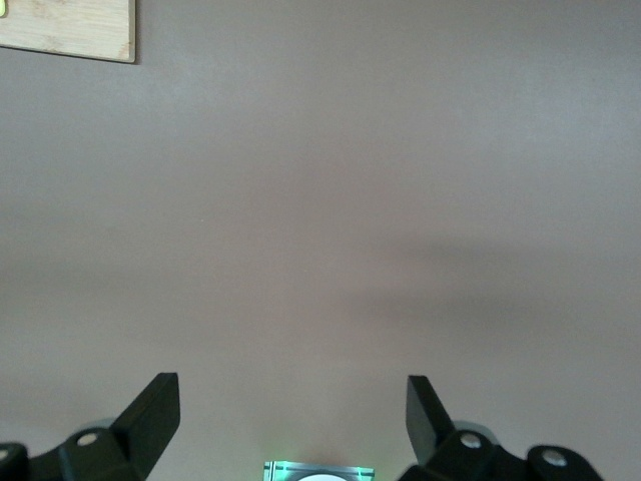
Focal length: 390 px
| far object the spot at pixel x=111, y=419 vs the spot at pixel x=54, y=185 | spot at pixel x=111, y=419 |
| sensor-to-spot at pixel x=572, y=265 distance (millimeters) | 589 |
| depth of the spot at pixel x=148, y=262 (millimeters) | 579 |
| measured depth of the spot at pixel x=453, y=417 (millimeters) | 655 |
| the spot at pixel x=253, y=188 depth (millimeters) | 554 |
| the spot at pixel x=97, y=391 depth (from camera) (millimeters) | 634 |
